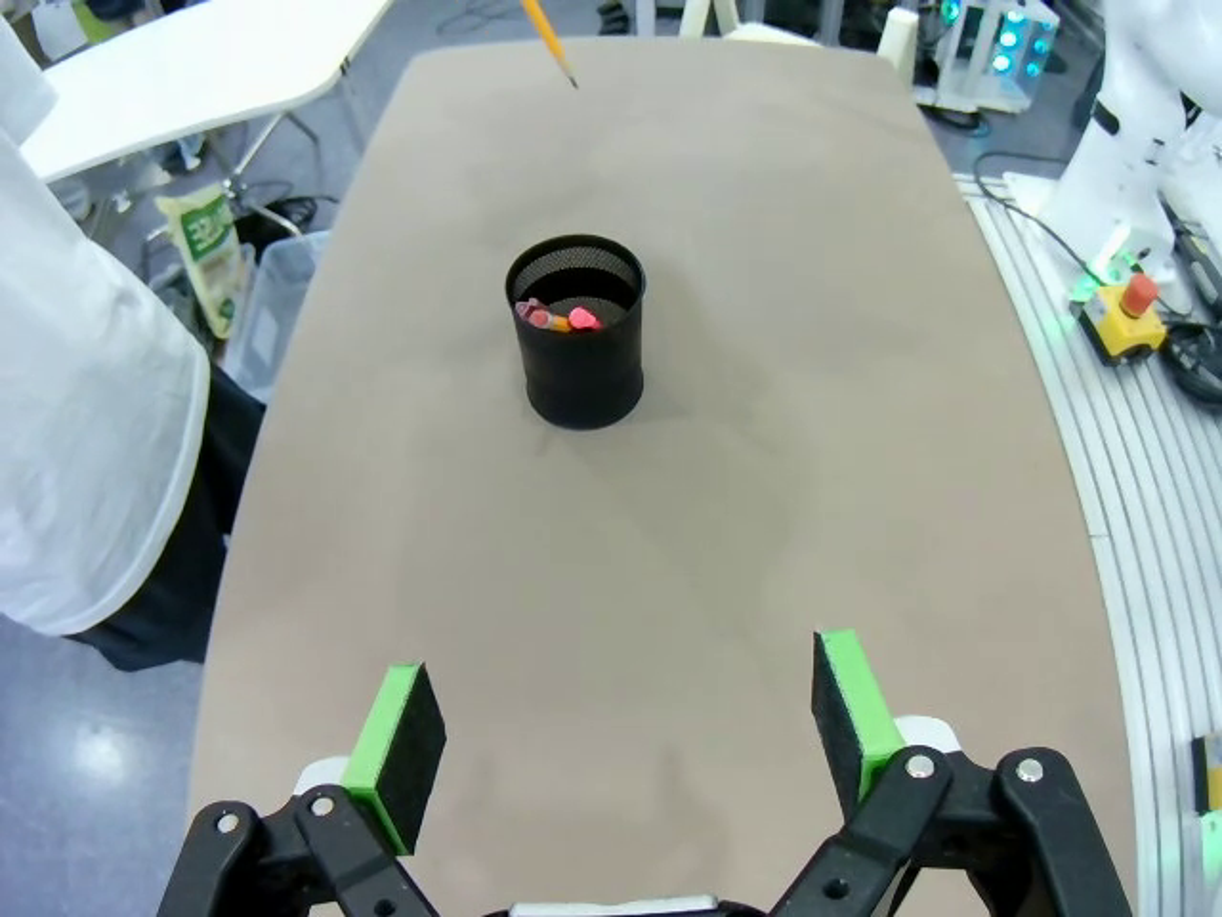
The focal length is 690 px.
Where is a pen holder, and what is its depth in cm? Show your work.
Pixel: (583, 373)
Opposite edges: (575, 235), (575, 428)
Size in pixels = 428 − 235 = 193 px
Actual size ≈ 12.5 cm
Depth = focal length × actual size / size in pixels = 690 × 12.5 / 193 = 44.7 cm
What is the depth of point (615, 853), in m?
0.336
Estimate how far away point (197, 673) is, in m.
1.302
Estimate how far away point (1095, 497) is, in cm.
56.8
